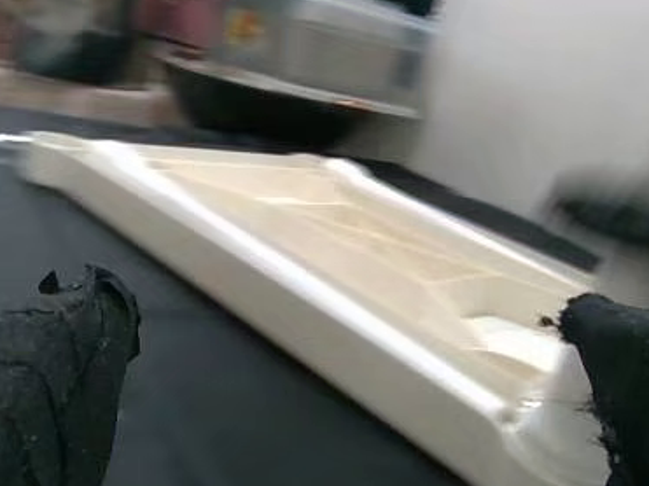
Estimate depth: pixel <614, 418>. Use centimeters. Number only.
9.1

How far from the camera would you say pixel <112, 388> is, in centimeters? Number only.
9.1

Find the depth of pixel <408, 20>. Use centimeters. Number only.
100.6

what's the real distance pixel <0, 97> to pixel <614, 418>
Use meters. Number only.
1.127

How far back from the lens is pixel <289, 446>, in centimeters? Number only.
32.3

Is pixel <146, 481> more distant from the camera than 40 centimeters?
no

